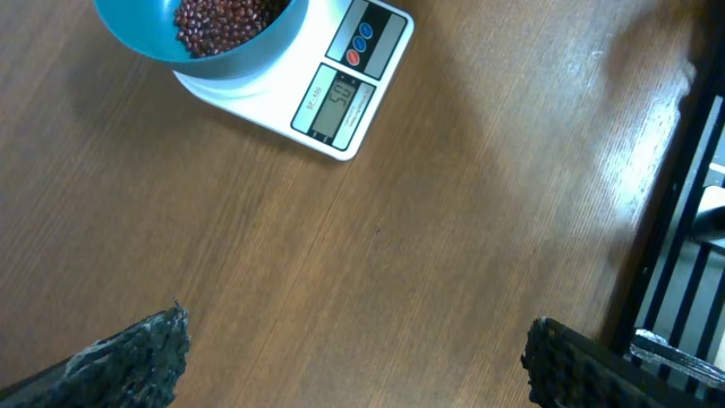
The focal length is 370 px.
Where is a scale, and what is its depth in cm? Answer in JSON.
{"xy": [313, 98], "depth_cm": 33.1}
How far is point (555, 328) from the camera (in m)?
0.09
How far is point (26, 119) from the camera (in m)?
0.37
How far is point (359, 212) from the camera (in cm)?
33.2
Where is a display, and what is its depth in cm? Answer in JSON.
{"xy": [341, 94], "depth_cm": 33.2}
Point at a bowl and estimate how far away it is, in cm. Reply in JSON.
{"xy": [137, 20], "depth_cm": 29.7}
